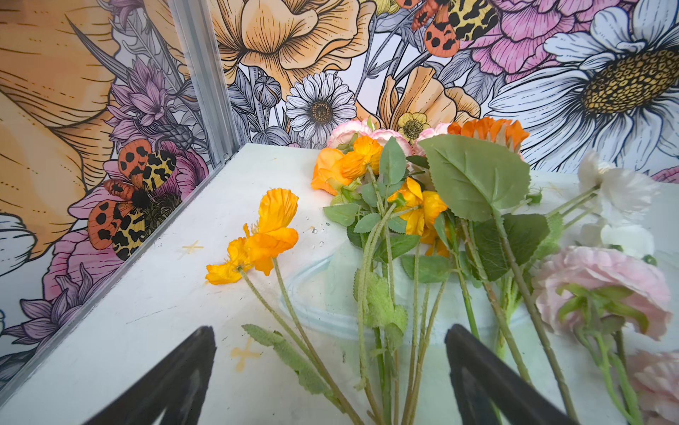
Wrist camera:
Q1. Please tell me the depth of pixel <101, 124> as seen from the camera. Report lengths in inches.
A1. roughly 10.5 in

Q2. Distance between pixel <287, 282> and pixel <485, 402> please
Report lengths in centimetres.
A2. roughly 18.8 cm

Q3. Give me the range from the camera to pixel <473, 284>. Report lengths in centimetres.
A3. roughly 23.6 cm

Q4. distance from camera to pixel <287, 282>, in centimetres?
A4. roughly 24.0 cm

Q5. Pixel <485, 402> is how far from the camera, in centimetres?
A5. roughly 7.8 cm

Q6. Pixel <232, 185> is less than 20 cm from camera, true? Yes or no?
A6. no

